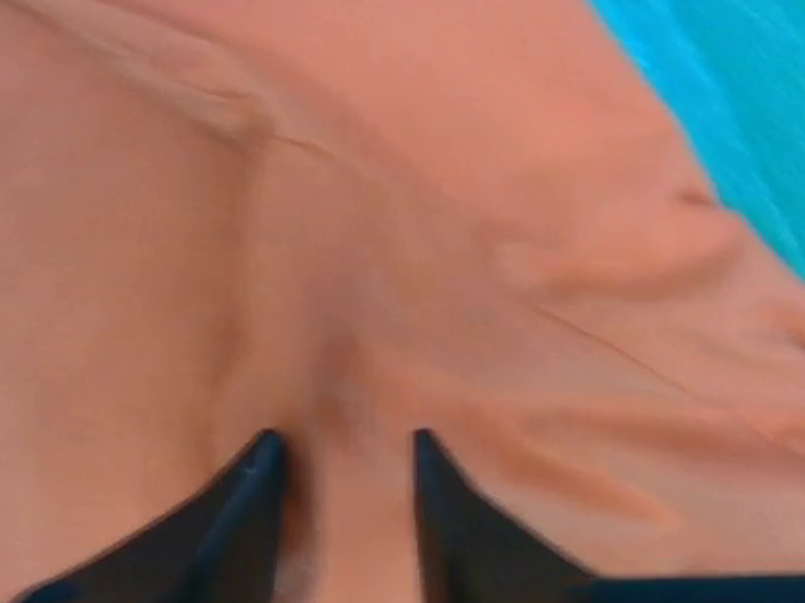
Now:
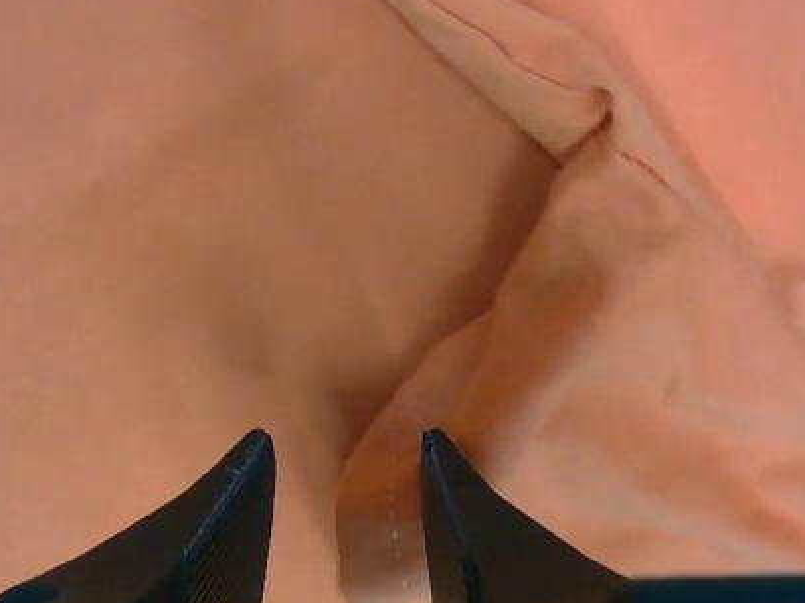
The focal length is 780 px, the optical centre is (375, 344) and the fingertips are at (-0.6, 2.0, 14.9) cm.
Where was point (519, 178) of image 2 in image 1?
[222, 177]
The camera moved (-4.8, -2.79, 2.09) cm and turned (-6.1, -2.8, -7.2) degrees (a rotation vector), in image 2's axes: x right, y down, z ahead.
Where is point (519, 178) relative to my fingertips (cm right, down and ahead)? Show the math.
Match in image 1: (222, 177)
Lens distortion: small
Without the rotation = (222, 177) rotated by (6.1, 2.8, 7.2) degrees = (285, 74)
Parallax in x = 285 - 519 = -234 px
Pixels from centre = 285 - 375 = -90 px
Depth = (focal length * move right - pixels from centre * move ahead) / parallax = (780 * (-4.8) - (-90) * 2.09) / (-234) = (-3744 - (-188.1)) / (-234) = -3555.9 / (-234) = 15.2 cm
Right of the camera = (x - centre x) * depth / focal length = (519 - 375) * 15.2 / 780 = 2.8 cm
Down from the camera = (y - centre y) * depth / focal length = (178 - 344) * 15.2 / 780 = -3.2 cm
From the fingertips = (right, down, depth) - fingertips = (2.8, -3.2, 15.2) - (-0.6, 2.0, 14.9) = (3.4, -5.2, 0.3) cm
Would closing now pinch that exact spot? no
